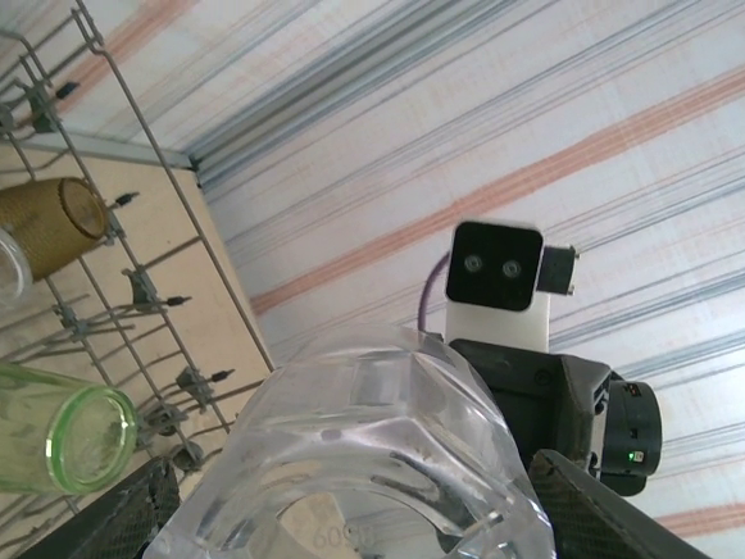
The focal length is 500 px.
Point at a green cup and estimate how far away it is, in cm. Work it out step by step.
Position in the image: (19, 428)
Endpoints: (33, 491), (38, 370)
Apparent size = √((38 - 33)² + (491 - 370)²) = 121 px
Real size ≈ 6.7 cm
Distance = focal length × real size / apparent size = 500 × 6.7 / 121 = 27.7 cm
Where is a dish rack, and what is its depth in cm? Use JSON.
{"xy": [5, 108], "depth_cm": 45.2}
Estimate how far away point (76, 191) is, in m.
0.365
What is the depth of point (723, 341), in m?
0.639
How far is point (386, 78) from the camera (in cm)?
71.7
